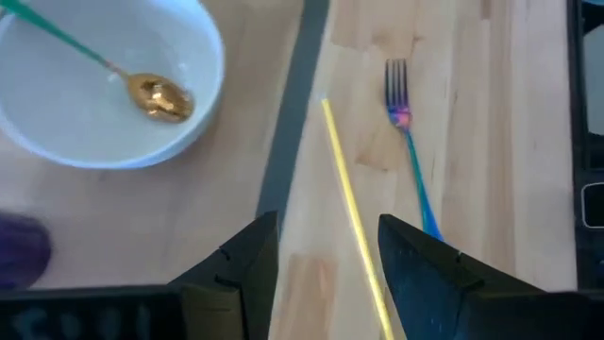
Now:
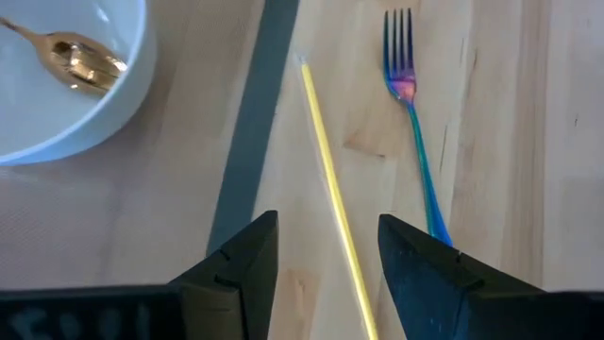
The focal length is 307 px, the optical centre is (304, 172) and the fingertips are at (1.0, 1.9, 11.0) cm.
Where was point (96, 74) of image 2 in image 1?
[175, 106]
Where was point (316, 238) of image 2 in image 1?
[335, 233]
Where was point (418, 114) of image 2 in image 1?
[413, 138]
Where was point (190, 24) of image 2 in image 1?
[238, 69]
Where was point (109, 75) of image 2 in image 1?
[184, 107]
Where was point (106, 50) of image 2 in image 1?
[180, 89]
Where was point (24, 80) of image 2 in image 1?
[116, 109]
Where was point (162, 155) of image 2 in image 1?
[214, 170]
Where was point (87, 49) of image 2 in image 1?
[167, 88]
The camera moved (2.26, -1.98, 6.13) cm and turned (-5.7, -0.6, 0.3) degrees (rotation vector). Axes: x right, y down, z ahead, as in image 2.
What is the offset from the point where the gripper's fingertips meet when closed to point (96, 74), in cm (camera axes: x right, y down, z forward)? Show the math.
Same point in image 1: (175, 106)
Lens distortion: small
Corrected for the turn = (175, 106) rotated by (5.7, 0.6, -0.3) degrees = (175, 74)
Parallax in x = 175 - 96 = 79 px
Pixels from centre = 175 - 304 = -129 px
Depth = (focal length * move right - pixels from centre * move ahead) / parallax = (307 * 2.26 - (-129) * 6.13) / 79 = (693.82 - (-790.77)) / 79 = 1484.59 / 79 = 18.8 cm
Right of the camera ≈ -13.0 cm
Down from the camera ≈ -6.1 cm
From the fingertips = (right, down, depth) - fingertips = (-13.0, -6.1, 18.8) - (1.0, 1.9, 11.0) = (-14.0, -8.0, 7.8) cm
Would closing now pinch that exact spot? no
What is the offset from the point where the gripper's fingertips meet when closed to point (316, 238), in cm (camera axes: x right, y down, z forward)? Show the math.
Same point in image 1: (335, 233)
Lens distortion: small
Corrected for the turn = (335, 233) rotated by (5.7, 0.6, -0.3) degrees = (338, 202)
Parallax in y = 202 - 238 = -36 px
Pixels from centre = 202 - 172 = 30 px
Depth = (focal length * move down - pixels from centre * move ahead) / parallax = (307 * (-1.98) - 30 * 6.13) / (-36) = (-607.86 - 183.9) / (-36) = -791.76 / (-36) = 22.0 cm
Right of the camera = (x - centre x) * depth / focal length = (316 - 304) * 22.0 / 307 = 0.9 cm
Down from the camera = (y - centre y) * depth / focal length = (238 - 172) * 22.0 / 307 = 4.7 cm
From the fingertips = (right, down, depth) - fingertips = (0.9, 4.7, 22.0) - (1.0, 1.9, 11.0) = (-0.1, 2.8, 11.0) cm
Would closing now pinch that exact spot? no
